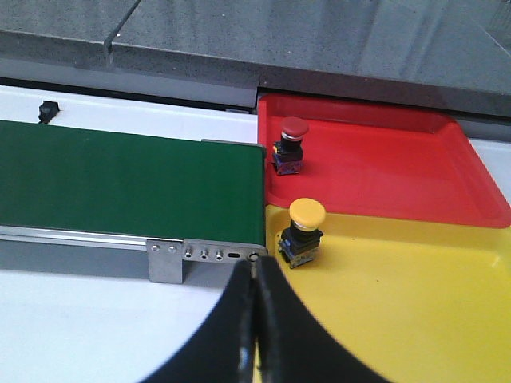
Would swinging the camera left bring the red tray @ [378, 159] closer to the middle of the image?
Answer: no
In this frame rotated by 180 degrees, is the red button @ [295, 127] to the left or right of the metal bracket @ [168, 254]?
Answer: left
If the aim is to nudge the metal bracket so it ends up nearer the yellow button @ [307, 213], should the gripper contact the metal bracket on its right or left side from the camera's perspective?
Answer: left
